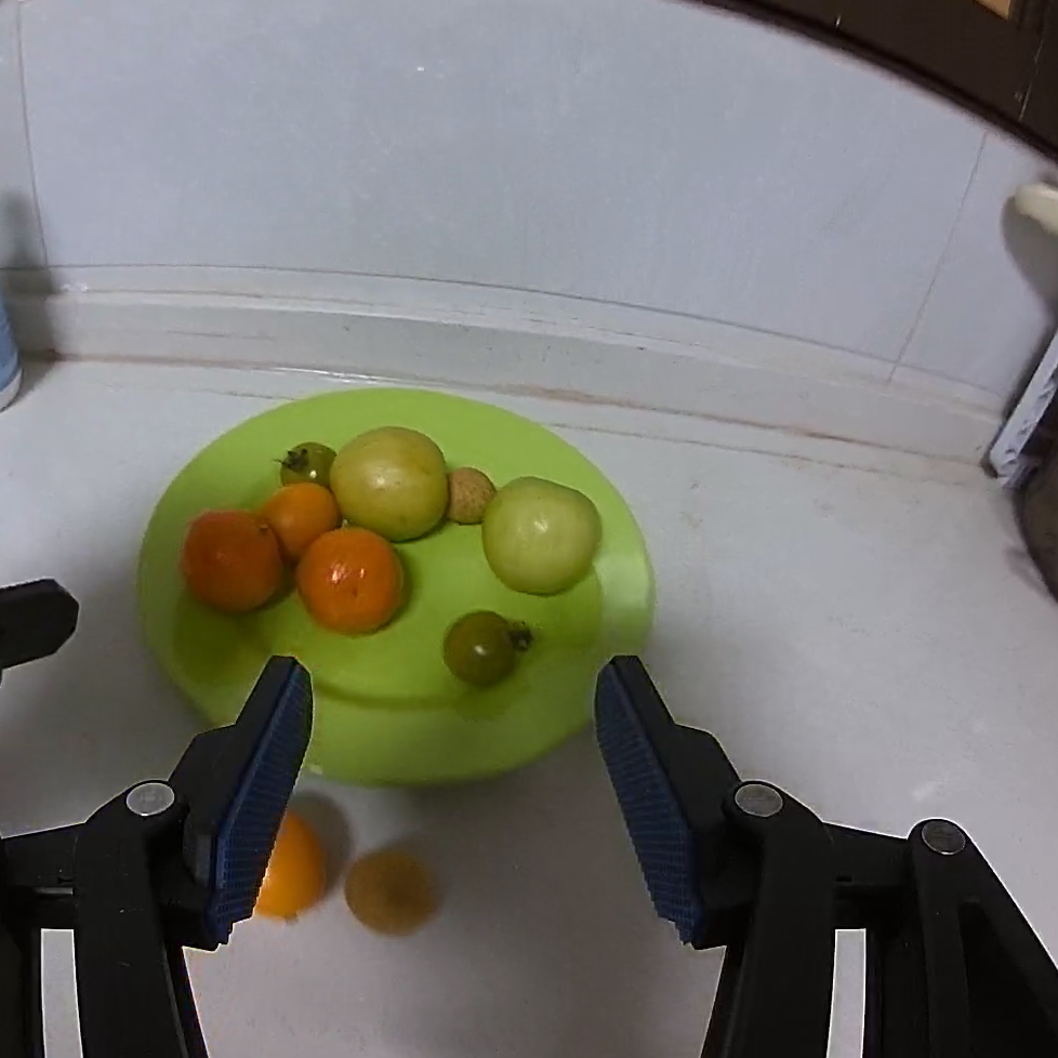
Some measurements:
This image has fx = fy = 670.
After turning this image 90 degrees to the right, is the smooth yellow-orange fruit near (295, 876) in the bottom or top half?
Top.
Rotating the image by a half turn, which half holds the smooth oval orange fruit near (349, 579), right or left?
Right.
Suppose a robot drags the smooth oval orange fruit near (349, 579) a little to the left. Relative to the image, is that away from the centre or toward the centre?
Away from the centre.
